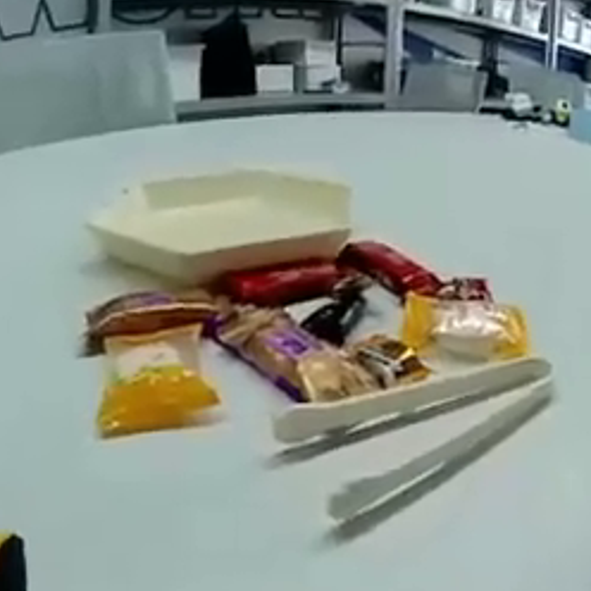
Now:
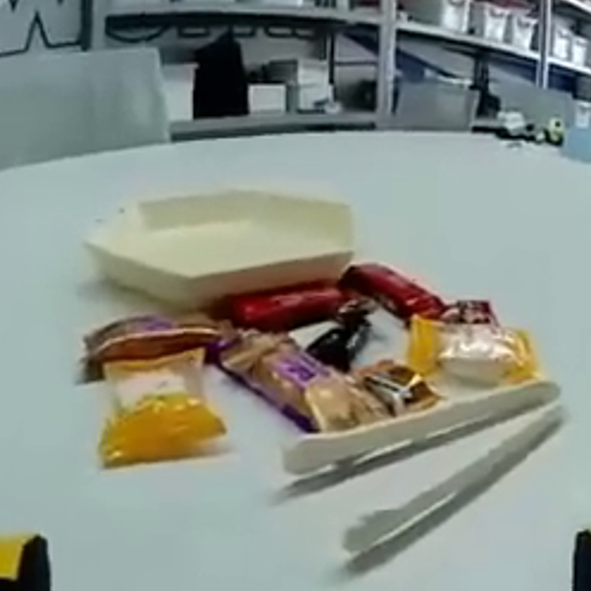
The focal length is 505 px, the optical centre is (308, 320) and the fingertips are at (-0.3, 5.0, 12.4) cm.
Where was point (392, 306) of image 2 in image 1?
[388, 282]
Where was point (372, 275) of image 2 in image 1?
[370, 252]
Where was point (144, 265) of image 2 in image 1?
[145, 244]
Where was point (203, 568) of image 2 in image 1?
[193, 534]
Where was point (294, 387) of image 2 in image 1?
[287, 360]
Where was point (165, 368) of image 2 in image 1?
[162, 341]
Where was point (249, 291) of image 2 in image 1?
[247, 268]
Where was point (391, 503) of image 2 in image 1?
[379, 472]
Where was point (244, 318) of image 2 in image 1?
[241, 293]
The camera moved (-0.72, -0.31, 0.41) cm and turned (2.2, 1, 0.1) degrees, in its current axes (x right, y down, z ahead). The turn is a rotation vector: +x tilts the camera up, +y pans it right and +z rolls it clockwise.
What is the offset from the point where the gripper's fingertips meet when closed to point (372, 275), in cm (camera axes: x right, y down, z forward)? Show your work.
In image 1: (370, 252)
Lens distortion: small
Without the rotation = (370, 252) rotated by (-2.2, -1, -0.1) degrees = (361, 272)
Parallax in x = 361 − 372 = -11 px
Pixels from centre = 361 − 308 = 53 px
Depth = (focal length × move right − pixels from centre × move ahead) / parallax = (505 × (-0.72) − 53 × 0.41) / (-11) = (-363.6 − 21.73) / (-11) = -385.33 / (-11) = 35.0 cm
Right of the camera = (x − centre x) × depth / focal length = (372 − 308) × 35.0 / 505 = 4.4 cm
Down from the camera = (y − centre y) × depth / focal length = (275 − 320) × 35.0 / 505 = -3.1 cm
Offset = (right, down, depth) − fingertips = (4.4, -3.1, 35.0) − (-0.3, 5.0, 12.4) = (4.7, -8.1, 22.6) cm
Between the fingers? no
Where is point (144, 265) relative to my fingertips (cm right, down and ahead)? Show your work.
In image 1: (145, 244)
Lens distortion: small
Without the rotation = (145, 244) rotated by (-2.2, -1, -0.1) degrees = (136, 264)
Parallax in x = 136 − 144 = -8 px, too small to triangulate
Estimated depth ≈ 30.7 cm
Right of the camera ≈ -10.4 cm
Down from the camera ≈ -3.5 cm
Offset = (right, down, depth) − fingertips = (-10.4, -3.5, 30.7) − (-0.3, 5.0, 12.4) = (-10.1, -8.5, 18.3) cm
Between the fingers? no
